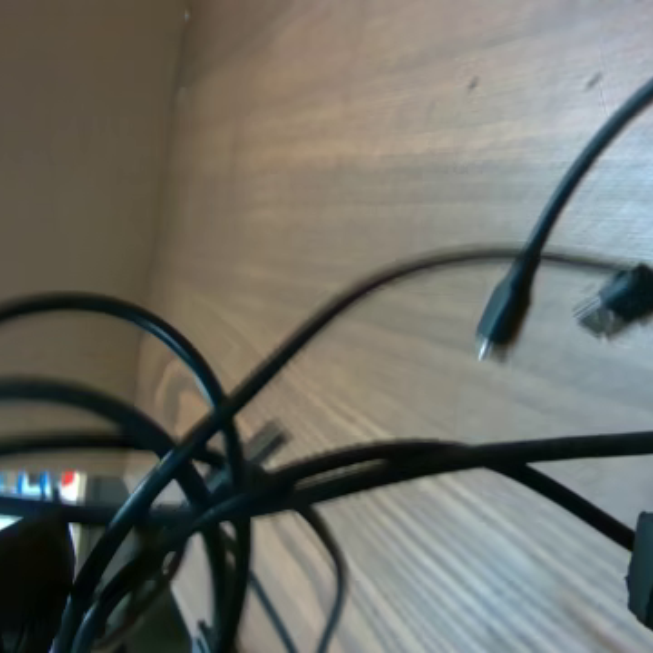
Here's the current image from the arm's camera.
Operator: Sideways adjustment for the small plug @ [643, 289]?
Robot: 89 mm to the right
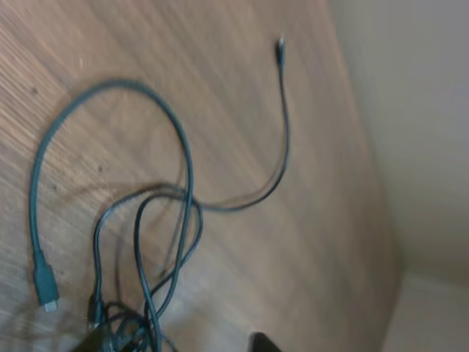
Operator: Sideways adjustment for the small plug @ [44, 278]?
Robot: 89 mm to the left
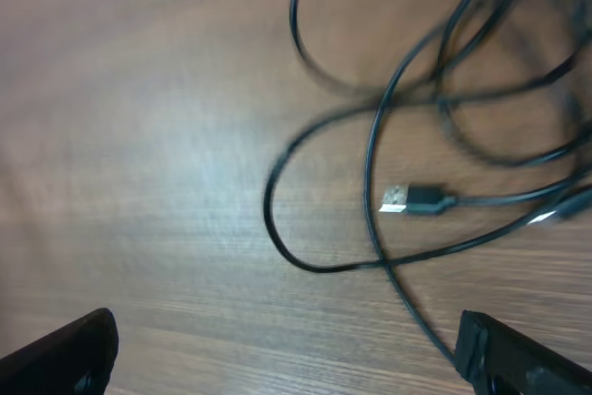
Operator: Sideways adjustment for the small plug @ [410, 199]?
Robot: 57 mm to the right
